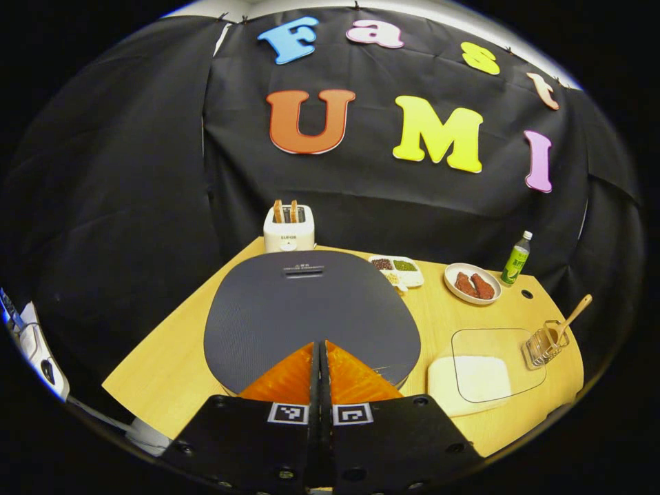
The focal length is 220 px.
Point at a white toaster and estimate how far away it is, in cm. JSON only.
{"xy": [289, 231], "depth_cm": 48.2}
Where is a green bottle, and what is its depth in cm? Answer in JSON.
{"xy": [516, 258], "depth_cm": 50.2}
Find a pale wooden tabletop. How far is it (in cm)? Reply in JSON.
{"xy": [177, 358], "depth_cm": 28.5}
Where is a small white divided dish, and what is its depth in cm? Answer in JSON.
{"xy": [397, 271], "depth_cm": 61.1}
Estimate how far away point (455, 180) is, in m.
0.658
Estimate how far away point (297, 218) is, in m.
0.543
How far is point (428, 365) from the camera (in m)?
0.323
